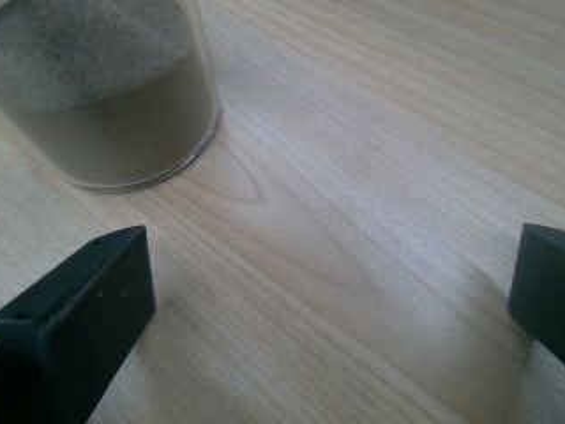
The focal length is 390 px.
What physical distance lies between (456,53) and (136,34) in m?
0.134

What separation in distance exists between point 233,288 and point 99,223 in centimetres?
5.4

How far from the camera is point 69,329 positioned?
0.061 meters

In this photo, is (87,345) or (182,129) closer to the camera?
(87,345)

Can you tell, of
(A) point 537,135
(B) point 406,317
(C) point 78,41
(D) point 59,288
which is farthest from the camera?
(A) point 537,135

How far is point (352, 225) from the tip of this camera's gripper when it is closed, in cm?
2.1

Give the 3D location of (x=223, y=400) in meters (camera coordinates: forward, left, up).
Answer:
(0.106, 0.016, -0.052)

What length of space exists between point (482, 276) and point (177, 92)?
4.37 inches

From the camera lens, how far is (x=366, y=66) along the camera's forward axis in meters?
0.163

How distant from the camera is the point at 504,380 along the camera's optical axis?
0.345 feet

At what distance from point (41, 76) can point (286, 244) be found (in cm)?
8.1

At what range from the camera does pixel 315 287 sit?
0.120 meters

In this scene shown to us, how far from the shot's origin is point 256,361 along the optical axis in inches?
4.34

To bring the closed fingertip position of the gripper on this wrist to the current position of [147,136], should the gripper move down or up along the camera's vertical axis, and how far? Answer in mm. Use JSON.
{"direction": "up", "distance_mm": 30}

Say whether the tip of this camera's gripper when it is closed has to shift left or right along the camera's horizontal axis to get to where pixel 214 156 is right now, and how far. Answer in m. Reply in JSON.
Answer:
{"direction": "left", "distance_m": 0.037}

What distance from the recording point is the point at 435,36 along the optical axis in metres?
0.171

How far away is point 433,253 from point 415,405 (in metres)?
0.046

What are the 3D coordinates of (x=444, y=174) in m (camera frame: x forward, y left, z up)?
(0.137, -0.059, 0.014)

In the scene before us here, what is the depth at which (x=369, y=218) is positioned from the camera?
5.12 inches

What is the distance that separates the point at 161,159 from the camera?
0.132m

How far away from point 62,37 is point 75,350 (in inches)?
2.78

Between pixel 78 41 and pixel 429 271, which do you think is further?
pixel 429 271

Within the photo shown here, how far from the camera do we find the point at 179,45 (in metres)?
0.110

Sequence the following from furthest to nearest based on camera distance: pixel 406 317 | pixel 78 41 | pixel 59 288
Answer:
pixel 406 317 → pixel 78 41 → pixel 59 288

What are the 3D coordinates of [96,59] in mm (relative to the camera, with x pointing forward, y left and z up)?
(96, 46, 38)

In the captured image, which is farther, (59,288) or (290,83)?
(290,83)

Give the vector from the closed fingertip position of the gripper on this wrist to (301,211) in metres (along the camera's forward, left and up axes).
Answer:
(0.020, 0.005, 0.007)
